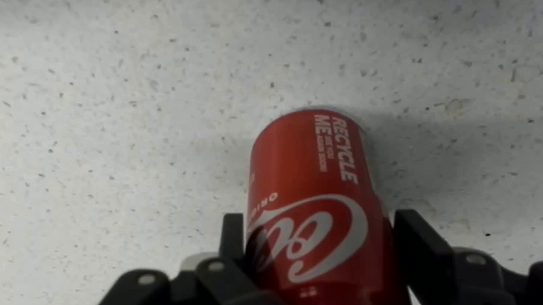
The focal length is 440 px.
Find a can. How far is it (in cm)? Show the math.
Position in the image: (310, 157)
Edge pixels: (253, 248), (385, 212)
Span in pixels = √((385 − 253)² + (248 − 212)²) = 137 px
Physical span ≈ 4.9 cm
Depth = focal length × physical span ÷ span in pixels = 440 × 4.9 ÷ 137 = 15.7 cm
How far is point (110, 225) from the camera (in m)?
0.264
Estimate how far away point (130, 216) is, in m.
0.257
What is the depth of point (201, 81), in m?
0.195
